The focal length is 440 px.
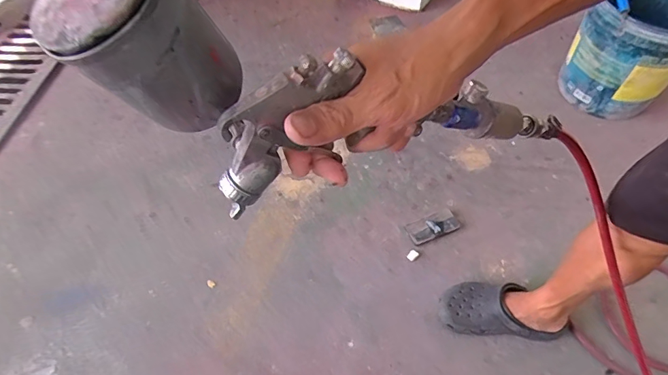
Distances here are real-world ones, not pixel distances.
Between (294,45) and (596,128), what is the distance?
0.976 meters

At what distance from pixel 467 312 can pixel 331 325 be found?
0.294 metres

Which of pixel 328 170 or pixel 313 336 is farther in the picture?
pixel 313 336

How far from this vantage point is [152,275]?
109.6 cm

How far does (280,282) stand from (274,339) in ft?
0.445

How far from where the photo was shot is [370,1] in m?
1.634

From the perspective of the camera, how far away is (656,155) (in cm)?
54.7

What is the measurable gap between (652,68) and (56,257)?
1.637 meters

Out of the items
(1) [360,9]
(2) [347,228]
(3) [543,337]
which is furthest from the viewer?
(1) [360,9]

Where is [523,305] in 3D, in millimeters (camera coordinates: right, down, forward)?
(387, 241, 900)

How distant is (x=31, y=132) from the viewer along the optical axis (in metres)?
1.469

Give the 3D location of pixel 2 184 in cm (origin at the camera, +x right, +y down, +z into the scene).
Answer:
(-99.3, -0.9, 132.0)

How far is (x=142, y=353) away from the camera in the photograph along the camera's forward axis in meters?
0.988

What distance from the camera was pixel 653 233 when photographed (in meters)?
0.541

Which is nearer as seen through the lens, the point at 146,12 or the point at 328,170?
the point at 146,12

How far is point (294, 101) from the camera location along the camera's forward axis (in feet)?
0.893

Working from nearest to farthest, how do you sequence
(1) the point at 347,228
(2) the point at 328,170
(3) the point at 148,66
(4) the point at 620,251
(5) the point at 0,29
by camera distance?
(3) the point at 148,66 → (2) the point at 328,170 → (4) the point at 620,251 → (1) the point at 347,228 → (5) the point at 0,29

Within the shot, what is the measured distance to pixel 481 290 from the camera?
965 millimetres

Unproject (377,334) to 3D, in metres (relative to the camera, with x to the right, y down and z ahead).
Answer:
(0.096, 0.323, 0.966)

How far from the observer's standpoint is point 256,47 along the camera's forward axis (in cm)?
151.5

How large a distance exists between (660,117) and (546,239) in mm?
622

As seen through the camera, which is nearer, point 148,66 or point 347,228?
point 148,66

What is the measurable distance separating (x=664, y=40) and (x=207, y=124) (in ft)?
3.975
